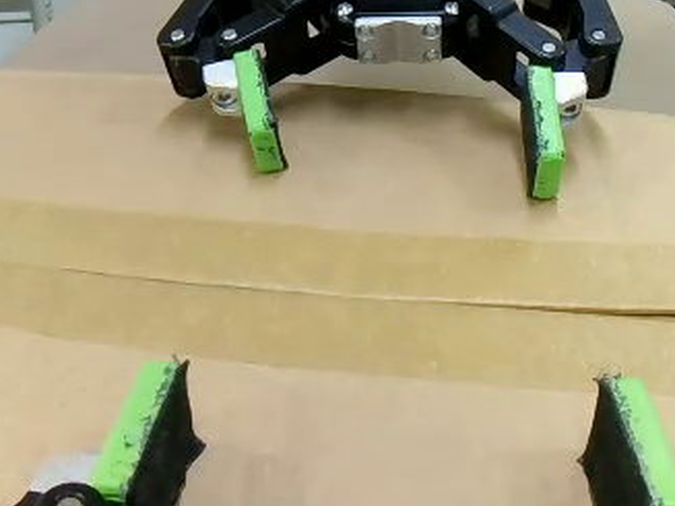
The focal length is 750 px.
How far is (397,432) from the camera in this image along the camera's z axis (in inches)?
6.18

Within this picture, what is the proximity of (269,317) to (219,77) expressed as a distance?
0.094 meters

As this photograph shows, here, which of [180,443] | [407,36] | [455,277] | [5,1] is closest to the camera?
[180,443]

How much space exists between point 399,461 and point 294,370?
35mm

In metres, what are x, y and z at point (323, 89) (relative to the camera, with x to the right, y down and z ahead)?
(-0.006, -0.062, 0.283)

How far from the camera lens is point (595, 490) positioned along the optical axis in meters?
0.132

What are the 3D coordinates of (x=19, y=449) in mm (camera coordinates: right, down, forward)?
(-66, 42, 144)

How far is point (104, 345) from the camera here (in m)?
0.175

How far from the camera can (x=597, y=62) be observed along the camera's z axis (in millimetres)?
230

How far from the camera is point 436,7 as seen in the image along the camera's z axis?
248mm

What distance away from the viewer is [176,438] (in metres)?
0.129

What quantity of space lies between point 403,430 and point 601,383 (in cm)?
4.5

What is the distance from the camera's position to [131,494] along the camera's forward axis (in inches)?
4.05

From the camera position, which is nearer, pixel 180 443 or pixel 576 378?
pixel 180 443

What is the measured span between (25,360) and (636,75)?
0.518 metres

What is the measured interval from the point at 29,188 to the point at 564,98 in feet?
0.571

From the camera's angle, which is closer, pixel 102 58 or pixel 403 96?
pixel 403 96

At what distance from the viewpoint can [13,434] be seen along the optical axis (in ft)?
0.489

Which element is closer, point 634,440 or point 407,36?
point 634,440

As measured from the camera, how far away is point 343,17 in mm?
255

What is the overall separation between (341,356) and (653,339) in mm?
78

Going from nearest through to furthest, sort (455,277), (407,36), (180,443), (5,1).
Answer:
(180,443)
(455,277)
(407,36)
(5,1)

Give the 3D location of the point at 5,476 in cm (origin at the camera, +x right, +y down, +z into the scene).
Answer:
(-6.7, 4.6, 13.7)
